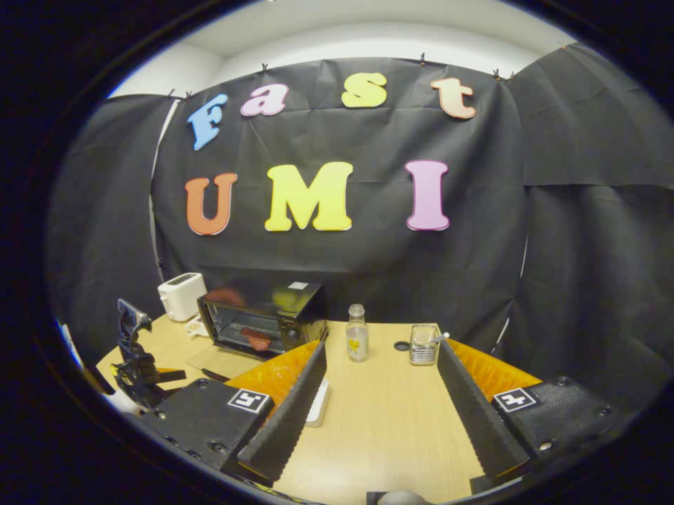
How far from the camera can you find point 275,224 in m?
0.908

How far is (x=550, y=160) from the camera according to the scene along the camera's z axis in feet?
1.520

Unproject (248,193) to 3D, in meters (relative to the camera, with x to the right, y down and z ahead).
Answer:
(-0.391, -0.285, 0.890)

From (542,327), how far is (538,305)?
0.101 meters

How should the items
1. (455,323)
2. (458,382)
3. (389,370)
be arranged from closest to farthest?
1. (458,382)
2. (389,370)
3. (455,323)

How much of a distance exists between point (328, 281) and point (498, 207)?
2.519 feet

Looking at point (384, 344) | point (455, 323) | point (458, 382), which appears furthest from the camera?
point (455, 323)

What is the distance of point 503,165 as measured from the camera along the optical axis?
67.1 cm

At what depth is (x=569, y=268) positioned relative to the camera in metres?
0.429

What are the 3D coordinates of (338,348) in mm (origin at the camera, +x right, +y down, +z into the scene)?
(-5, 334, 640)

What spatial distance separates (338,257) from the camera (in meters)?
0.870

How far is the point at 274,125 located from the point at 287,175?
296 mm

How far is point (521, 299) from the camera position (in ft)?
2.276

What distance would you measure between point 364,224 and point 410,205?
191mm

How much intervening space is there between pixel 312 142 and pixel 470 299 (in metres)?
0.987

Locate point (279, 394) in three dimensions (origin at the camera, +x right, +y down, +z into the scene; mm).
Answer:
(-30, 73, 82)

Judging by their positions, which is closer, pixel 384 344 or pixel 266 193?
pixel 384 344

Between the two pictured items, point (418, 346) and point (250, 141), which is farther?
point (250, 141)

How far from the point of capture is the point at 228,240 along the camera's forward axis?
0.937m

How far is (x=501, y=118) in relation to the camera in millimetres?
624

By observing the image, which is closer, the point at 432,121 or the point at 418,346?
the point at 418,346

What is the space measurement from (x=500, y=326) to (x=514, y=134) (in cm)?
101.6

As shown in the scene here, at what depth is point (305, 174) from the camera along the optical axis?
0.855m
